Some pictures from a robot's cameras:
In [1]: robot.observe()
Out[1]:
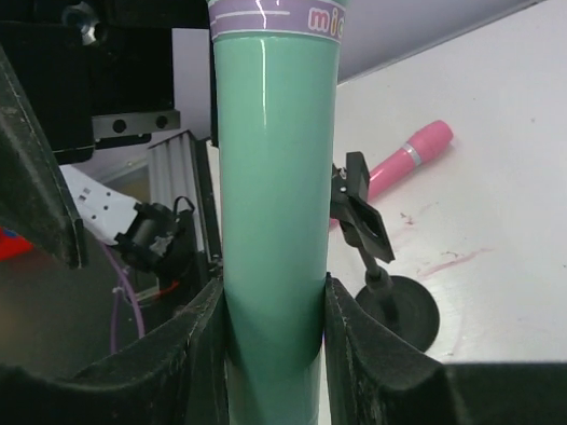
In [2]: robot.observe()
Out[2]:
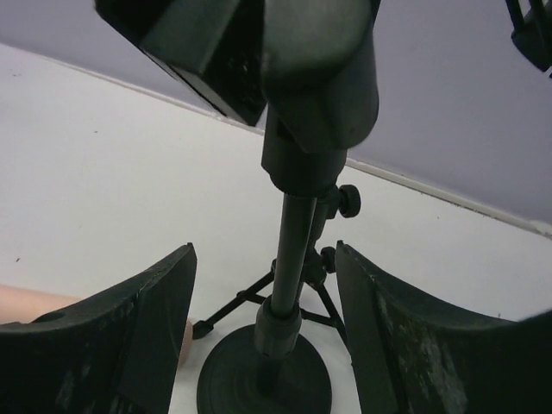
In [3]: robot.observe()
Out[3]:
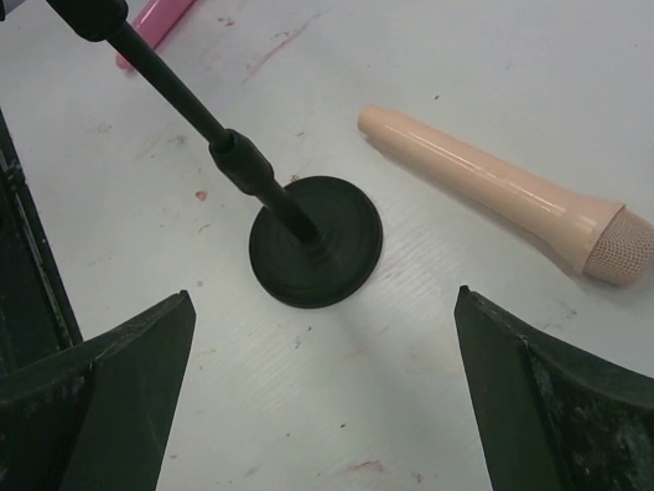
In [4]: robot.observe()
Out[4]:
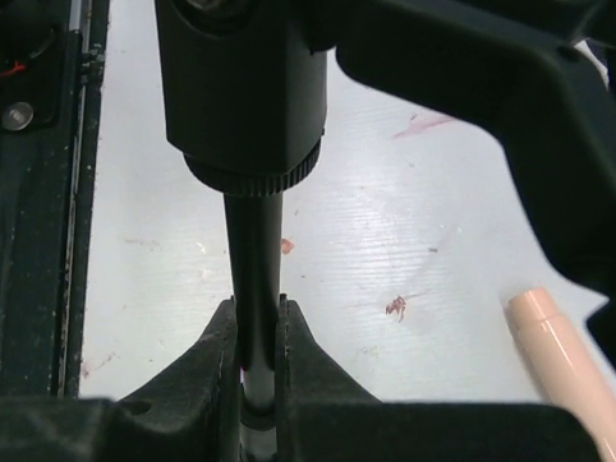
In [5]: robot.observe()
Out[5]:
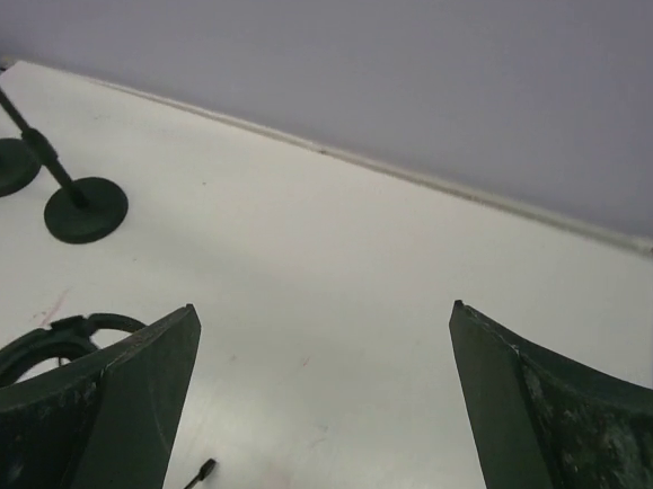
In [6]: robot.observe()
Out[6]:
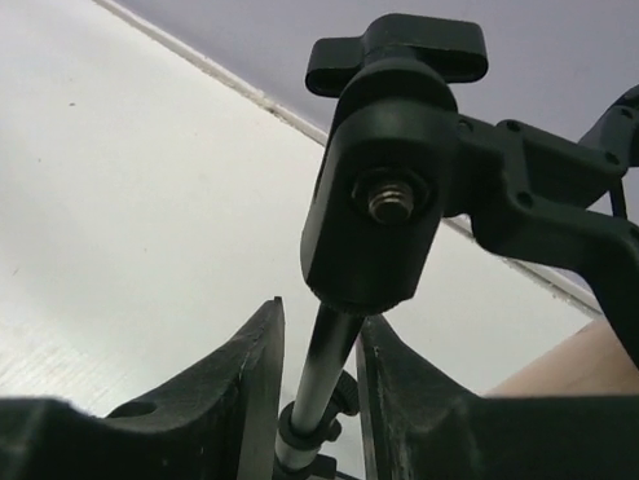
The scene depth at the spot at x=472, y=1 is 34.6 centimeters.
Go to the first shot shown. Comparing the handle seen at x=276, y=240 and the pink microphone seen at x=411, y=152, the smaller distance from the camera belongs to the handle.
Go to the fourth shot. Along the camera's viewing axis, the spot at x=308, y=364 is 9.3 centimeters out.
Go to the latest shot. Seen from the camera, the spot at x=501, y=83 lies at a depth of 37.1 centimeters.
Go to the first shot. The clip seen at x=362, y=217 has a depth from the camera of 27.2 centimeters.
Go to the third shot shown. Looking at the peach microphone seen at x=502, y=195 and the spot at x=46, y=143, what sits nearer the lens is the peach microphone seen at x=502, y=195.
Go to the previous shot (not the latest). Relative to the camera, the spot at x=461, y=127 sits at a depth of 59.5 centimeters.
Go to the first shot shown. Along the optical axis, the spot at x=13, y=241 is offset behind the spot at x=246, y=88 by 68.6 centimeters.
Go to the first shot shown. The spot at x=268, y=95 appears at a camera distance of 10.6 centimeters.
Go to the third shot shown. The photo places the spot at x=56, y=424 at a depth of 8.0 centimeters.
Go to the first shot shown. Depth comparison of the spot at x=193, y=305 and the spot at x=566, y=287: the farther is the spot at x=566, y=287.
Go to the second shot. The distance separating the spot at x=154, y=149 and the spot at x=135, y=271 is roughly 20.4 centimeters.
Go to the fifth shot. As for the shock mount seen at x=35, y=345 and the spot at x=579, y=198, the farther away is the spot at x=579, y=198.
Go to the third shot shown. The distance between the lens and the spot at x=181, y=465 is 36.5 centimeters.
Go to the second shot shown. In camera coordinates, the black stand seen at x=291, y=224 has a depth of 12.2 centimeters.
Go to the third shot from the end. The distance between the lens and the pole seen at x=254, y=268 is 11.3 centimeters.
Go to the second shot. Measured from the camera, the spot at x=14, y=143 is 46.1 centimeters away.
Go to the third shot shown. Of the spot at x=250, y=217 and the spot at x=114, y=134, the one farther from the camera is the spot at x=114, y=134.
